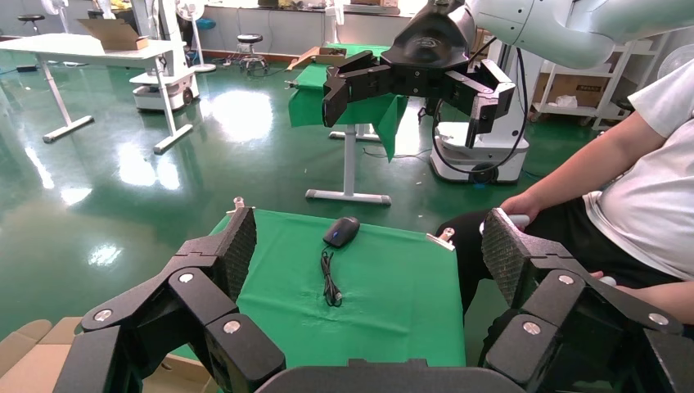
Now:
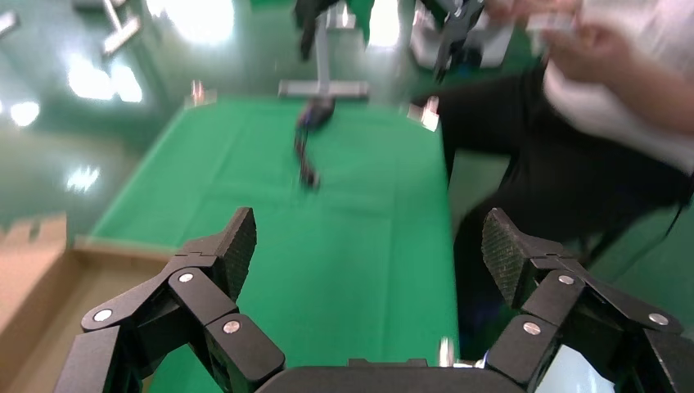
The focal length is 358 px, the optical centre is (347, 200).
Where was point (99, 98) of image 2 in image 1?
[142, 185]
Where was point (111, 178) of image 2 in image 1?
[138, 263]
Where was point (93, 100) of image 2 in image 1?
[137, 187]
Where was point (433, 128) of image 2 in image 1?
[450, 248]
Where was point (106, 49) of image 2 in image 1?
[159, 145]
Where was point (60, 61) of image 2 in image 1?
[118, 152]
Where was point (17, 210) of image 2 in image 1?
[45, 287]
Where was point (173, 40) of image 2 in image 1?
[216, 140]
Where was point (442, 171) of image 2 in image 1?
[458, 294]
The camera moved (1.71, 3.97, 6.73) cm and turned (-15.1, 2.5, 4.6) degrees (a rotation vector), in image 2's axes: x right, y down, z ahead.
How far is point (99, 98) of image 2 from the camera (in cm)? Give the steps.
In image 1: (142, 185)
Lens distortion: small
With the camera's turn undone = (142, 185) rotated by (15.1, -2.5, -4.6) degrees = (107, 104)
Parallax in x = 107 - 99 = 8 px, too small to triangulate
Depth by eye ~ 225.3 cm
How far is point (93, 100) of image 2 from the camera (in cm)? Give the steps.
In image 1: (137, 187)
Lens distortion: small
With the camera's turn undone = (137, 187) rotated by (15.1, -2.5, -4.6) degrees = (102, 107)
Parallax in x = 102 - 93 = 9 px, too small to triangulate
Depth by eye ~ 224.3 cm
